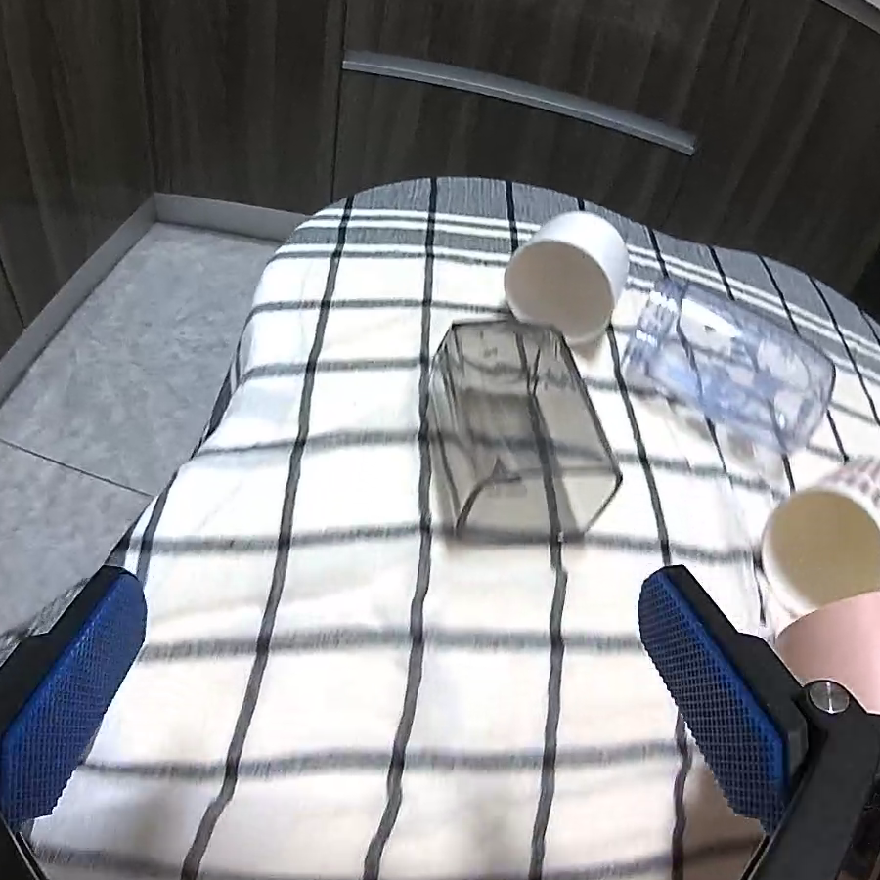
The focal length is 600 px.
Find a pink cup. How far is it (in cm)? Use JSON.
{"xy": [863, 643], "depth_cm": 13.9}
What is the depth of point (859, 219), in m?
0.806
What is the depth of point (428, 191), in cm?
46.6
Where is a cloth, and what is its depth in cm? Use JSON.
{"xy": [390, 758], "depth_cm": 19.5}
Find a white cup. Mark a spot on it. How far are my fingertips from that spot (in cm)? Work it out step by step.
Where the fingertips would meet: pixel (390, 556), depth ~ 13.1 cm
White cup: pixel (564, 282), depth ~ 33.3 cm
Forward = object depth - fingertip depth = 33.3 - 13.1 = 20.2 cm
Right of the fingertips ~ 10.0 cm
Down from the fingertips ~ -10.2 cm
Distance = sqrt(forward**2 + right**2 + down**2) = sqrt(20.2**2 + 10.0**2 + (-10.2)**2) = 24.7 cm
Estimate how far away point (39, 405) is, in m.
0.877
